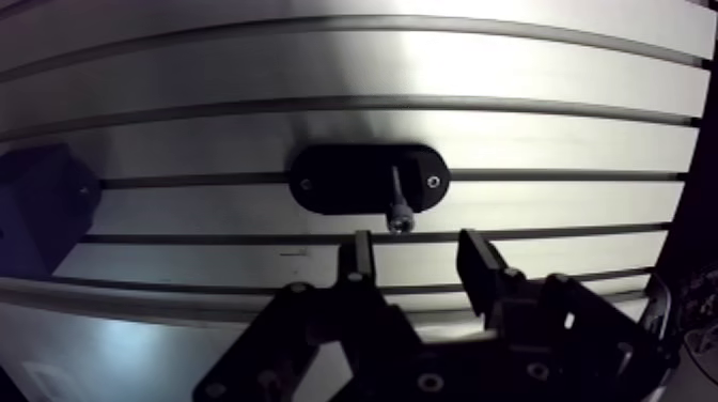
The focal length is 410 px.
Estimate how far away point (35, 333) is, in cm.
35.2
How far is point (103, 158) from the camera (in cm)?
26.6
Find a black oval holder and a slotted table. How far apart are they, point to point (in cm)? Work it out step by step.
Black oval holder: pixel (369, 179), depth ≈ 25.7 cm
Slotted table: pixel (533, 128), depth ≈ 25.1 cm
Offset across the image ≈ 11.7 cm
Depth offset = 25.7 - 25.1 = 0.6 cm
Distance = √(offset across the image² + depth offset²) = √(11.7² + 0.6²) = 11.7 cm
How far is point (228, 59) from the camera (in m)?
0.233
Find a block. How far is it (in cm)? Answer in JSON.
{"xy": [38, 209], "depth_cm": 22.5}
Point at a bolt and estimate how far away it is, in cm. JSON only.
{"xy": [397, 203], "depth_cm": 23.2}
